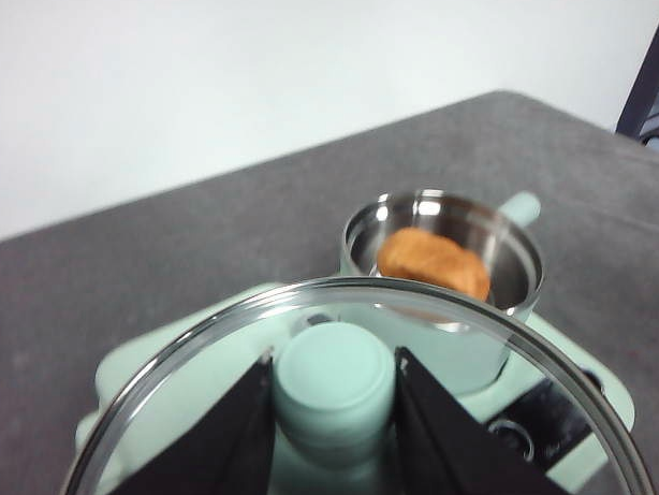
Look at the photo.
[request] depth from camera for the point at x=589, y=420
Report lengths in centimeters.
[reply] 14.5 cm
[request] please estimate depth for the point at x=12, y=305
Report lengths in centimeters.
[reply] 51.4 cm
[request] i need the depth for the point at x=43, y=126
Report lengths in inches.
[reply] 21.8 in
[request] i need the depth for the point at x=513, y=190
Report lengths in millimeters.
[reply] 726 mm
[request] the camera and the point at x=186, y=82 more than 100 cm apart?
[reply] no
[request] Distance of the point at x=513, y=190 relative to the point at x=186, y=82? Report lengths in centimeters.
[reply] 48.3 cm
